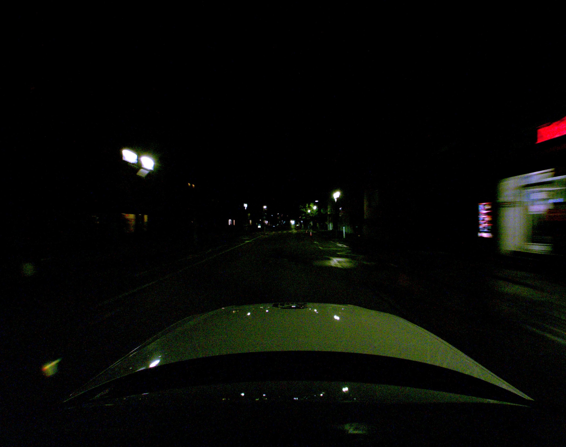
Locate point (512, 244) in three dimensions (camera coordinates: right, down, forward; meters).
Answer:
(7.68, 0.74, 7.20)

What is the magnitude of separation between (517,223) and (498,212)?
66 centimetres

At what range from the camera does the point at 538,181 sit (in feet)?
23.7

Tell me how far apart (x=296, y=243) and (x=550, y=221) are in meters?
12.9

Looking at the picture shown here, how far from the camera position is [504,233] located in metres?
7.21

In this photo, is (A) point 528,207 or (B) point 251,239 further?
(B) point 251,239

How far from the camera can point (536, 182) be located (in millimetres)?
6710

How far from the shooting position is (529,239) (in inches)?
297

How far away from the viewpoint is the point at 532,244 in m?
7.10

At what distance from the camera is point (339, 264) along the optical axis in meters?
7.84

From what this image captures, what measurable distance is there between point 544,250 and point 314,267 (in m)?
6.59

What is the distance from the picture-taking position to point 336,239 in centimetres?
1910

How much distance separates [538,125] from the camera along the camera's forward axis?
101 inches

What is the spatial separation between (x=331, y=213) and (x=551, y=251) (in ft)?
99.8

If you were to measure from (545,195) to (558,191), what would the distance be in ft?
2.28

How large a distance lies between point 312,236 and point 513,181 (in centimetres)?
1713

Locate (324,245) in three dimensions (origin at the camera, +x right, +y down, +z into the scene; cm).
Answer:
(257, 158, 1443)

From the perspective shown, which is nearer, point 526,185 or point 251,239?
point 526,185

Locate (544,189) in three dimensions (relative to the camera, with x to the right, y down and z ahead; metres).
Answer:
(8.86, -1.12, 7.29)

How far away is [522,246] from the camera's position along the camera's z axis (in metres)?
7.30
